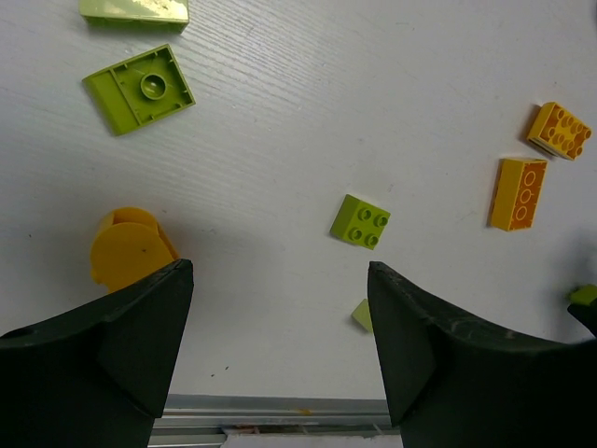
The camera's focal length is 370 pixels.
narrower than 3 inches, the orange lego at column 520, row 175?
yes

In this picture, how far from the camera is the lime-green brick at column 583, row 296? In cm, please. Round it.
43 centimeters

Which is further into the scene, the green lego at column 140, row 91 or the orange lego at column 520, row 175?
the orange lego

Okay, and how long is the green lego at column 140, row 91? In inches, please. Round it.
2 inches

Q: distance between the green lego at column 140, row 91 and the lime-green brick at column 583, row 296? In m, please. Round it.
0.52 meters

